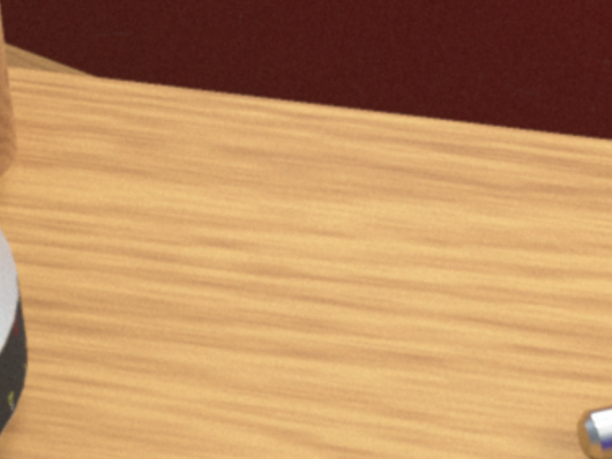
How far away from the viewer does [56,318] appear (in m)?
0.509

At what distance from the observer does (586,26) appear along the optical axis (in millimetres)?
1329

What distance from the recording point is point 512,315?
513 millimetres

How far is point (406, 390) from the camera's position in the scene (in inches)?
19.57

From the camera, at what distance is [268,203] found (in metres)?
0.535

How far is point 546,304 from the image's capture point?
20.28 inches
